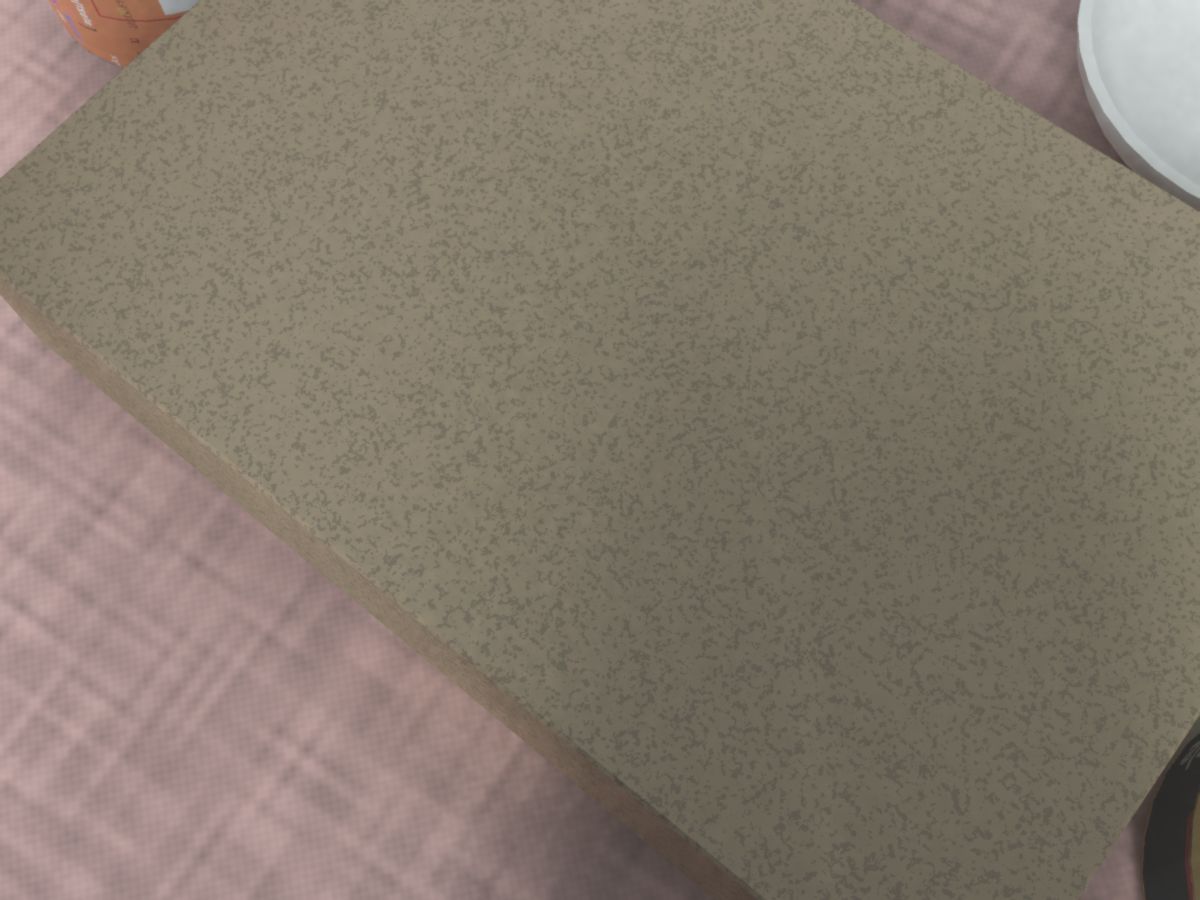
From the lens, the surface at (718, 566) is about 256 millimeters away.
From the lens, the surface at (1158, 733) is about 243 millimeters away.
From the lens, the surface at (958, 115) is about 291 millimeters away.
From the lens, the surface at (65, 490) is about 321 millimeters away.
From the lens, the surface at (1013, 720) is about 244 millimeters away.
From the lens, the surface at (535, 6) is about 305 millimeters away.
